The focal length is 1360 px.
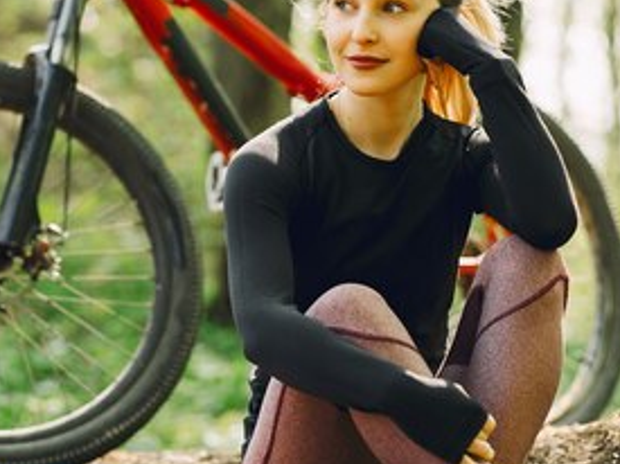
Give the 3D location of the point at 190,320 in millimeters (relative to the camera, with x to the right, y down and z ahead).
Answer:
(-283, 211, 3203)

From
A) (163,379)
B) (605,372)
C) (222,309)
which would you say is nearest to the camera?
(163,379)

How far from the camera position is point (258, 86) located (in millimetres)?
5580

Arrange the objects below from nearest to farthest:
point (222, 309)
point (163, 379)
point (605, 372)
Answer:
point (163, 379)
point (605, 372)
point (222, 309)

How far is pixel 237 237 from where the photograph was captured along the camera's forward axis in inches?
89.7

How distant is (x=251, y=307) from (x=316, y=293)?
0.98ft

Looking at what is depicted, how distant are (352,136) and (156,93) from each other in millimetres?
5924

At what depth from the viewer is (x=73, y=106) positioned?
316 centimetres

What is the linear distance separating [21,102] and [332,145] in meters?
0.98

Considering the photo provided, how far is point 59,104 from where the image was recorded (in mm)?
3097

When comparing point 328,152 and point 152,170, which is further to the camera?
point 152,170

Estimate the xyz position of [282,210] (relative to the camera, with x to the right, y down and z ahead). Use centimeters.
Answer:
(-5, -4, 232)

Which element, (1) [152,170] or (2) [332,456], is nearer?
(2) [332,456]

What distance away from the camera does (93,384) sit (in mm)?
3404

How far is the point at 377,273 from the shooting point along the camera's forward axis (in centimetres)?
248

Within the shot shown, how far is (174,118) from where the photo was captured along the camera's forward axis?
8214mm

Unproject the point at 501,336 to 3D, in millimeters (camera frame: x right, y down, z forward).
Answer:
(321, 177, 2327)

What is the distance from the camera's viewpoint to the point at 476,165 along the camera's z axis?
8.35ft

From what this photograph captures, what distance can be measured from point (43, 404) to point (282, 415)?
7.82 ft

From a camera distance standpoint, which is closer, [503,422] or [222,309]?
[503,422]

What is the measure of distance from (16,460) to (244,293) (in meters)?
1.08

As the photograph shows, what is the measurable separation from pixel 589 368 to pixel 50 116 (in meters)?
1.71

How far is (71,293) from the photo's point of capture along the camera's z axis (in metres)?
3.27
